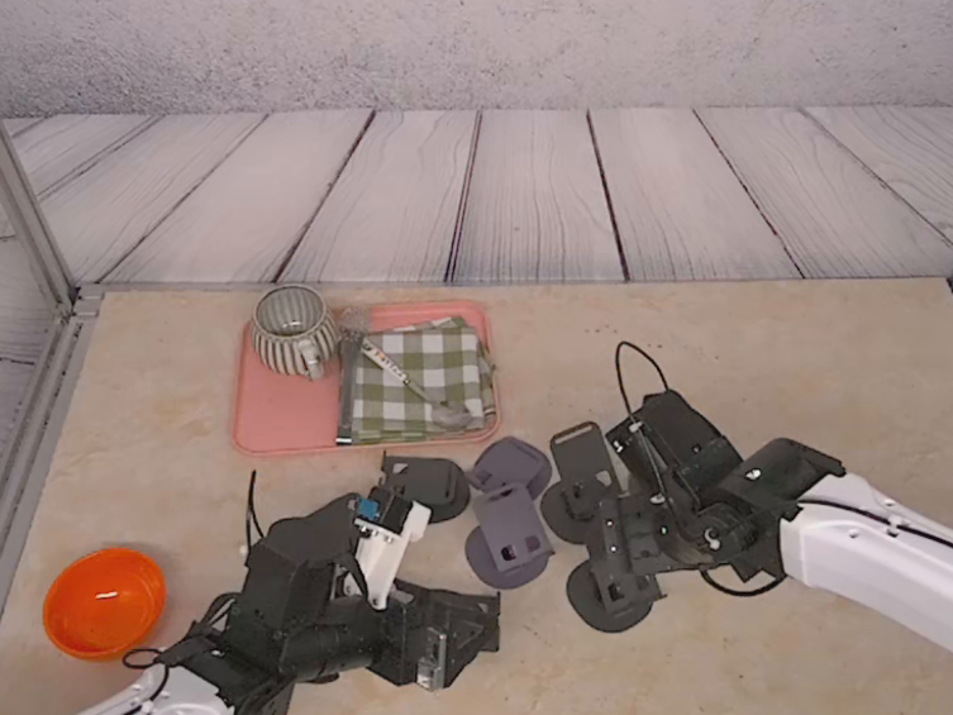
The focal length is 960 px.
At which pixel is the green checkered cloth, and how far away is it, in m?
(447, 360), 1.144 m
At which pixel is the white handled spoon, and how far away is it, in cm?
(456, 415), 107.8 cm
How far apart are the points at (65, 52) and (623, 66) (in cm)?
60.3
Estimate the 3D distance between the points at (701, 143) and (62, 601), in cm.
84.2
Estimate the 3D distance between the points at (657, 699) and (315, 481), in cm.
41.8
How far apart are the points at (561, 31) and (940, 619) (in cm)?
71.3
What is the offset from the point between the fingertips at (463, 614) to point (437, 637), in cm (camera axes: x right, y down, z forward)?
-2.1, -0.9, -10.0
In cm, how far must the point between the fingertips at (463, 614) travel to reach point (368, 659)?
11.5
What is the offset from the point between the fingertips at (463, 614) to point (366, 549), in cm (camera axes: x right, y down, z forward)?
-7.9, -6.9, -6.4
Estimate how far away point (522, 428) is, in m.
1.087
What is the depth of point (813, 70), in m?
1.048
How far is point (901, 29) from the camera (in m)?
1.008
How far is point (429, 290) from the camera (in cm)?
124.9
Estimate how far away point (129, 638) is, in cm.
88.9
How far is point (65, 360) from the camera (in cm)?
119.5
